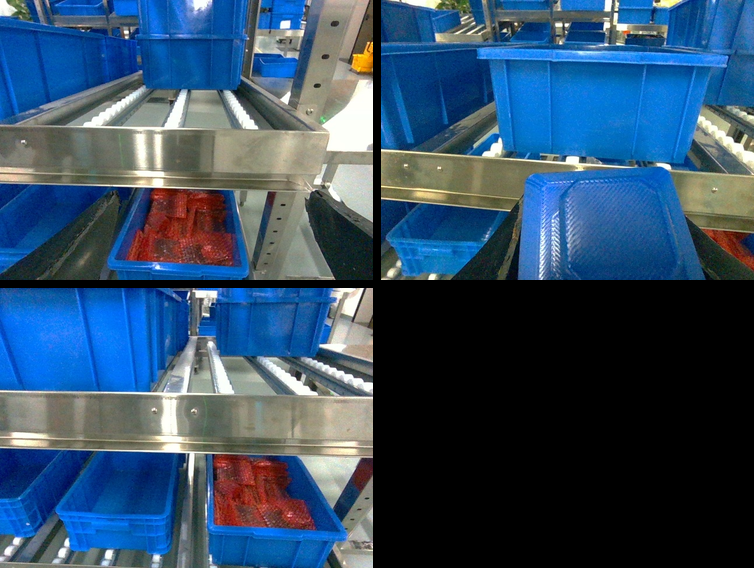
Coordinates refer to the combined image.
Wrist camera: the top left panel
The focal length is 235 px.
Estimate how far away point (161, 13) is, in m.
0.70
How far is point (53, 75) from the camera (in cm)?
52.1
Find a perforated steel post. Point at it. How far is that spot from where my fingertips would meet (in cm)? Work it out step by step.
Where the fingertips would meet: pixel (210, 198), depth ≈ 10.1 cm
Perforated steel post: pixel (314, 58), depth ≈ 39.2 cm
Forward = object depth - fingertip depth = 39.2 - 10.1 = 29.1 cm
Right of the fingertips ≈ 20.0 cm
Down from the fingertips ≈ -16.9 cm
Total distance = √(forward² + right² + down²) = √(29.1² + 20.0² + (-16.9)²) = 39.1 cm
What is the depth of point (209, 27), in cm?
70.9
